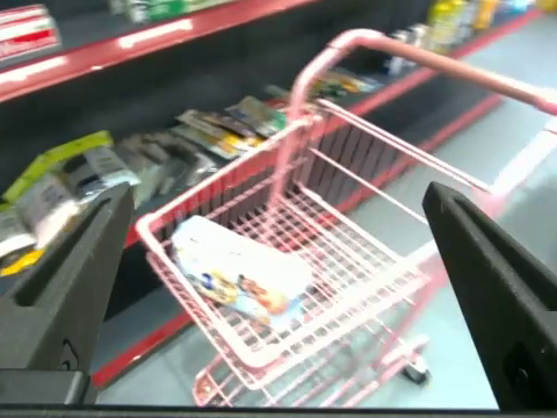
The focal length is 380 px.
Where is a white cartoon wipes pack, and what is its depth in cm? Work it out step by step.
Location: (250, 276)
Endpoints: (173, 246), (300, 298)
Size in the image = sqrt((300 - 173)^2 + (298 - 246)^2) = 137 px
True size: about 21.2 cm
Depth = focal length * true size / size in the image = 380 * 21.2 / 137 = 58.8 cm
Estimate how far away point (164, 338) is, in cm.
118.0
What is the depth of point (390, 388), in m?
1.16
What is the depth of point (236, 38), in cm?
117.5
